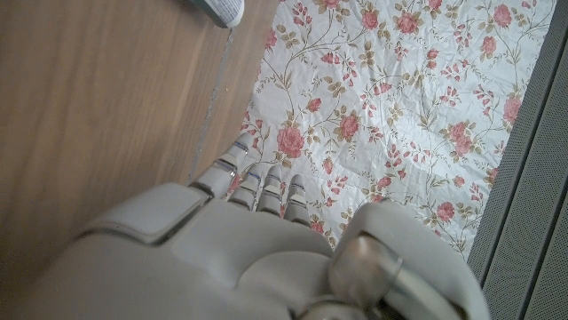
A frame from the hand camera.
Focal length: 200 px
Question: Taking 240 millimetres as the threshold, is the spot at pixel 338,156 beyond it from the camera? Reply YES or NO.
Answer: YES

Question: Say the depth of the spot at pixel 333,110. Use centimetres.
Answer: 57.3 centimetres

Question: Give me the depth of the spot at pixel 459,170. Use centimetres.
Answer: 62.4 centimetres

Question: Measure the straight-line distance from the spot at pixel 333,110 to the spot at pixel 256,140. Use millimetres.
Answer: 235 millimetres

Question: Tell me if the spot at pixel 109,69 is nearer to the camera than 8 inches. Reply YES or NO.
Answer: YES

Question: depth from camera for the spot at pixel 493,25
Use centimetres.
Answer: 60.1 centimetres

